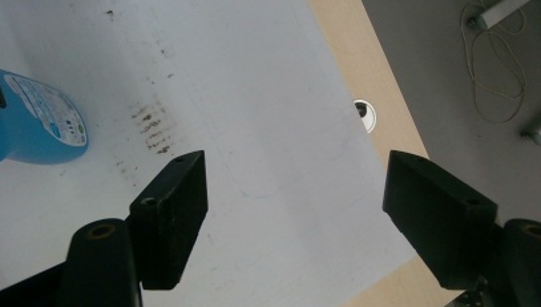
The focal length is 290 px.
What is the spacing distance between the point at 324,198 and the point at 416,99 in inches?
39.45

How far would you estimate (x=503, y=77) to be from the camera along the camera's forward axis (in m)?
1.302

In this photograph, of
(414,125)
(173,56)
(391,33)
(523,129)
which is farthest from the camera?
(523,129)

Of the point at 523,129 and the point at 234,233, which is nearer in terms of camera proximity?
the point at 234,233

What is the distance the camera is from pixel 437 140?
4.033ft

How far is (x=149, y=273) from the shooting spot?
74mm

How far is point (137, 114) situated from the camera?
0.359m

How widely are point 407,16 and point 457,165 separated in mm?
671

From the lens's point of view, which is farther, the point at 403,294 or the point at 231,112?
the point at 403,294

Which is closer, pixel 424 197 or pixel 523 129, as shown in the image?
pixel 424 197

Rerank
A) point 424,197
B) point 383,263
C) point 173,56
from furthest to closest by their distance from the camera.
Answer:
1. point 383,263
2. point 173,56
3. point 424,197

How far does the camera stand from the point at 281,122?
0.398 m

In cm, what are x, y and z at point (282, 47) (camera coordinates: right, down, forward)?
(1.6, -14.6, 39.7)

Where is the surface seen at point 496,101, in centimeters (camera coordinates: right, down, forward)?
(101.6, -23.3, 129.3)

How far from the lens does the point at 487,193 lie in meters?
1.286

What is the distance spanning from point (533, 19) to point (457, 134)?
676mm

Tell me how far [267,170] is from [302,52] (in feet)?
0.563

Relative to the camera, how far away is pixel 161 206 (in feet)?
0.233

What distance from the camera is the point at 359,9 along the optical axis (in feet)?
1.459

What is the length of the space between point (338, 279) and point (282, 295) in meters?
0.085

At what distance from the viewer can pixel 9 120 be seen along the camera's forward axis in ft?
0.692

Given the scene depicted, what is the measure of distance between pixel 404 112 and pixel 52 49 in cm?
49.4

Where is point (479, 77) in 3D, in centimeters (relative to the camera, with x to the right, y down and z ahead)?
(92.5, -33.6, 127.4)
